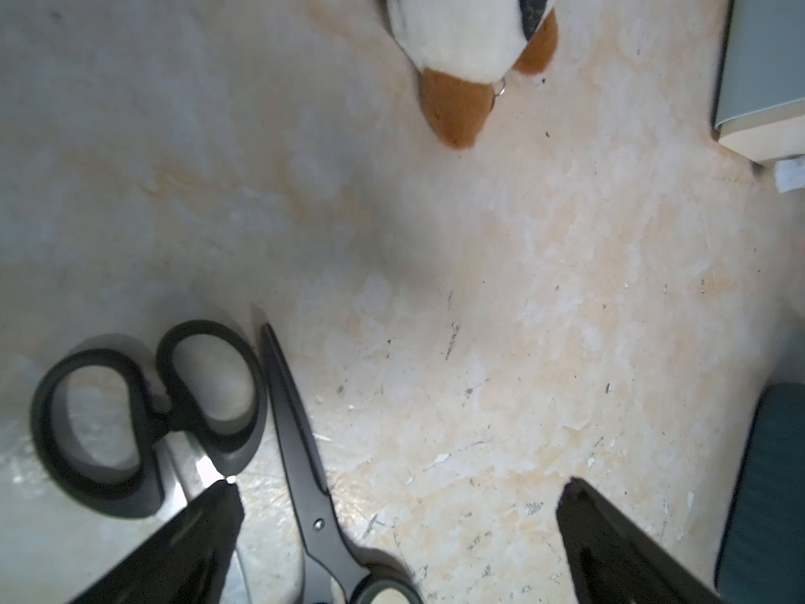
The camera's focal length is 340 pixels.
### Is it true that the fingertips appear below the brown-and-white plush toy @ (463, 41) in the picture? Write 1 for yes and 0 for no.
1.

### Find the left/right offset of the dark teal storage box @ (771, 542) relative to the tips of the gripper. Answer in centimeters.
About 32.5 centimeters right.

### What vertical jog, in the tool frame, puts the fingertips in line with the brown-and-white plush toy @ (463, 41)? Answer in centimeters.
You'd move 11.0 centimeters up.

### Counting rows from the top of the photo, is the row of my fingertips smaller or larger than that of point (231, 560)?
The row number is smaller for the fingertips.

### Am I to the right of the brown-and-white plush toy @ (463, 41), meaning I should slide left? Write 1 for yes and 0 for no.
0

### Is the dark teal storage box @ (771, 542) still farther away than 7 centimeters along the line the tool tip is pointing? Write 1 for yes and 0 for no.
1

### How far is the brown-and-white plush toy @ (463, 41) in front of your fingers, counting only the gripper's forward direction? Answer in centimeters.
Around 7.5 centimeters to go.

